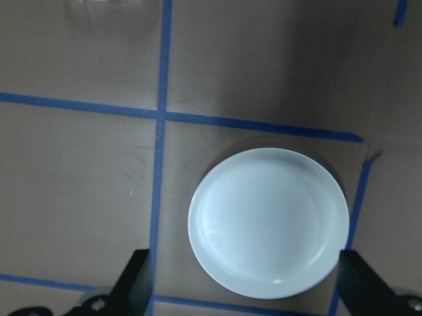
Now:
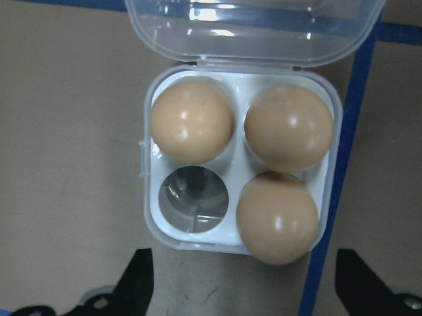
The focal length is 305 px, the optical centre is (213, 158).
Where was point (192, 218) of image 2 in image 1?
out of view
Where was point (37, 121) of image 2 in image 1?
out of view
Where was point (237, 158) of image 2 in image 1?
out of view
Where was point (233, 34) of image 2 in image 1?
out of view
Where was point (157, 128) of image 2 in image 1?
out of view
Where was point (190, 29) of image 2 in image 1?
out of view
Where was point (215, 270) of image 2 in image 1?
[101, 43]
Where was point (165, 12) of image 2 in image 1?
out of view
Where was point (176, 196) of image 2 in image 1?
out of view
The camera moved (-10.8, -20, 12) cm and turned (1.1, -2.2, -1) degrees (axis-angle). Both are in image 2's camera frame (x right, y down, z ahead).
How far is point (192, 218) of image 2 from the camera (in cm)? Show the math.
Same point in image 1: out of view, so can't triangulate
Depth by eye ≈ 19.1 cm
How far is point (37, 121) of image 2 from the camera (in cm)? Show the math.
Same point in image 1: out of view, so can't triangulate
Depth by eye ≈ 20.4 cm
